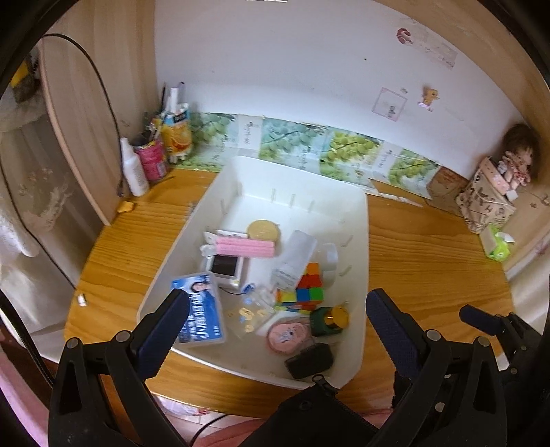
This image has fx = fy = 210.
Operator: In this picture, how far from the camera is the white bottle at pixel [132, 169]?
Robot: 33.4 cm
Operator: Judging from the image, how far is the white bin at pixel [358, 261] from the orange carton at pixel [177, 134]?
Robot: 43.4 cm
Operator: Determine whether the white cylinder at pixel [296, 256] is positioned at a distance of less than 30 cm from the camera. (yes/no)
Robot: yes
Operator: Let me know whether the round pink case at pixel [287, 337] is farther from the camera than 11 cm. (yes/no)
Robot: yes
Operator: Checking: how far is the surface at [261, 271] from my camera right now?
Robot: 32.3 cm
